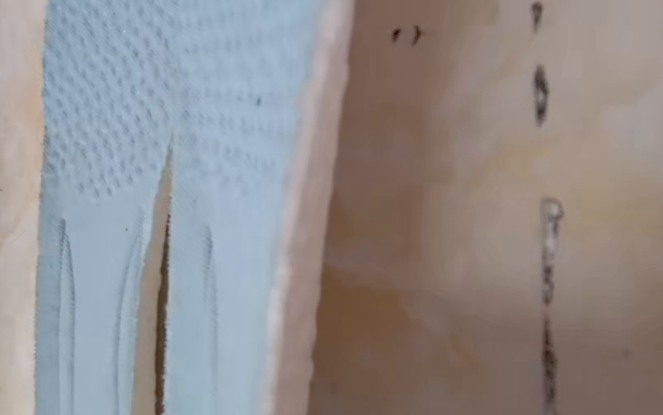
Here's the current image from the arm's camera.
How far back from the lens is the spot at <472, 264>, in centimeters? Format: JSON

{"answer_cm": 10.1}

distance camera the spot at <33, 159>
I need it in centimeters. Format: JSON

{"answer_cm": 23.1}

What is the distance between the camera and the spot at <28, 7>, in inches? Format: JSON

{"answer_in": 9.8}

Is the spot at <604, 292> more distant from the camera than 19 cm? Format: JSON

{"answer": false}

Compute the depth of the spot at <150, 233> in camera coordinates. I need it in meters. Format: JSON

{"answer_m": 0.149}

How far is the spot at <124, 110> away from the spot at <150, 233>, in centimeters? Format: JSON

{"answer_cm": 3.6}

